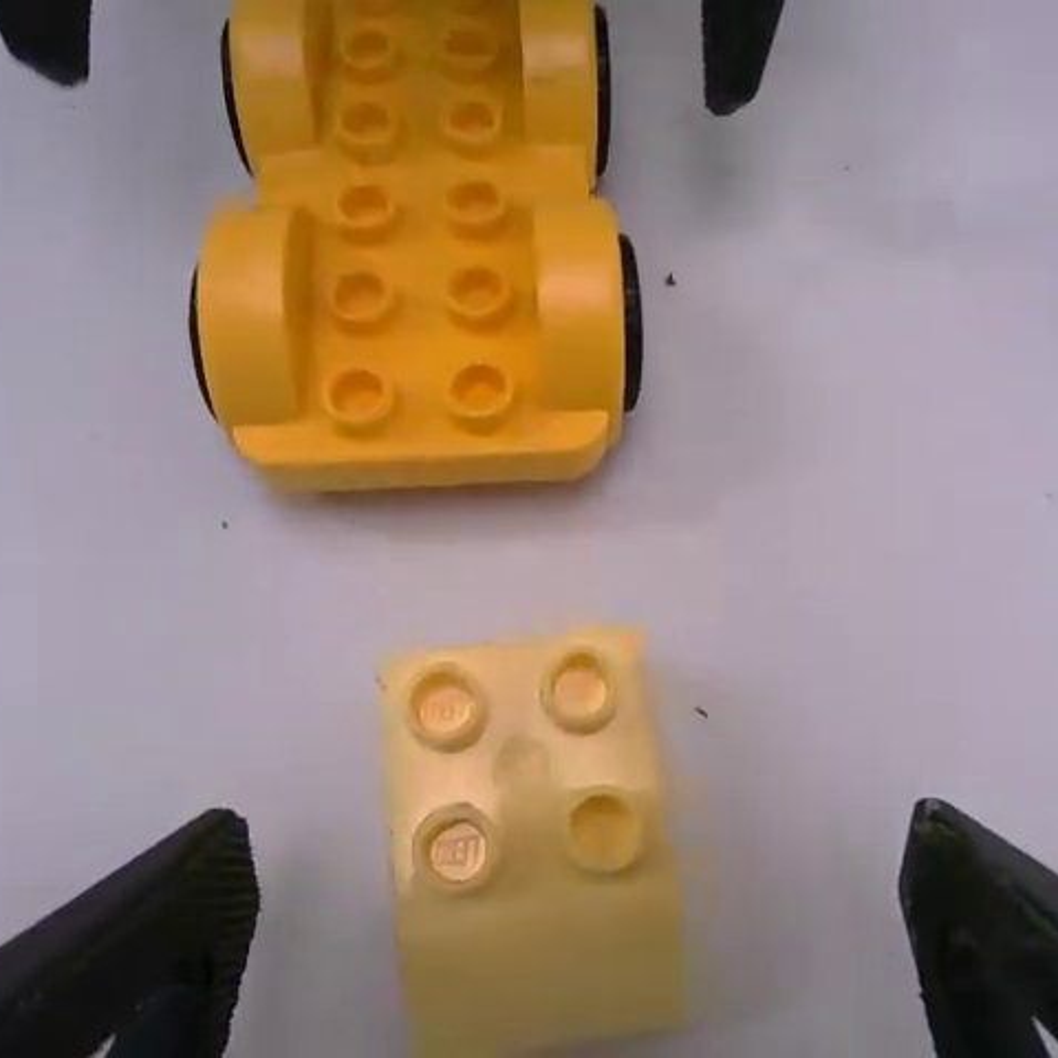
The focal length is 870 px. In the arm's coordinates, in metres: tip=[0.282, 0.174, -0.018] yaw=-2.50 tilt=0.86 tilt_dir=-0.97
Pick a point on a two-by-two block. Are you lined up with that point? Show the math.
Two-by-two block: at (534, 847)
Spot straight below the gripper: (574, 857)
Error right in the image ~ -0.004 m
Error up in the image ~ 0.001 m
Image right, in the arm's axes = (cos(yaw), sin(yaw)) = (cos(-2.50), sin(-2.50)) = (-0.801, -0.598)
Image up, in the arm's axes = (-sin(yaw), cos(yaw)) = (0.598, -0.801)
Move = error right * image right + error up * image up = -0.004 * (-0.801, -0.598) + 0.001 * (0.598, -0.801) = (0.004, 0.002) m
Goal = tip + move = (0.282, 0.174) + (0.004, 0.002) = (0.286, 0.176) m
Distance to move = sqrt(0.004**2 + 0.002**2) = 0.004 m
Lined up (within 0.02 m)? 0.004 < 0.02, so yes
